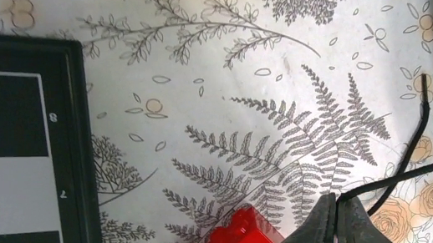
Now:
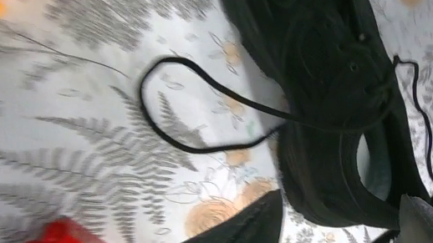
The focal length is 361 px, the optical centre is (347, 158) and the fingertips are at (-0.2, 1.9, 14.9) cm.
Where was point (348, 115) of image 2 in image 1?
out of view
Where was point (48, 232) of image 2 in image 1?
[235, 220]
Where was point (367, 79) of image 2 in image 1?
out of view
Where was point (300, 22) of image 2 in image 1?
out of view
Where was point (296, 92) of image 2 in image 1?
out of view
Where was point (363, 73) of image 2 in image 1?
out of view
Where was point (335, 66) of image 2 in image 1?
out of view
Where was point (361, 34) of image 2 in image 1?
out of view
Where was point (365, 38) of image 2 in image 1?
out of view
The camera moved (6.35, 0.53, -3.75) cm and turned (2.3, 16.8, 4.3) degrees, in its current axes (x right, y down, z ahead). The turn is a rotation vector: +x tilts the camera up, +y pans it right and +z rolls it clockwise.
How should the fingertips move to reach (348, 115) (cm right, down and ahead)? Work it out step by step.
Same point in image 1: out of view, so can't triangulate
Estimated depth ≈ 22.4 cm
Right of the camera = (x - centre x) · depth / focal length = (348 - 347) · 22.4 / 361 = 0.1 cm
Down from the camera = (y - centre y) · depth / focal length = (115 - 158) · 22.4 / 361 = -2.7 cm
From the fingertips = (right, down, depth) - fingertips = (0.1, -2.7, 22.4) - (-0.2, 1.9, 14.9) = (0.3, -4.6, 7.5) cm
Would closing now pinch that exact spot? no
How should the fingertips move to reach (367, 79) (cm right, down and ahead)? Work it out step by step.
Same point in image 1: out of view, so can't triangulate
Estimated depth ≈ 21.9 cm
Right of the camera = (x - centre x) · depth / focal length = (367 - 347) · 21.9 / 361 = 1.2 cm
Down from the camera = (y - centre y) · depth / focal length = (79 - 158) · 21.9 / 361 = -4.8 cm
From the fingertips = (right, down, depth) - fingertips = (1.2, -4.8, 21.9) - (-0.2, 1.9, 14.9) = (1.4, -6.7, 7.0) cm
Would closing now pinch that exact spot? no
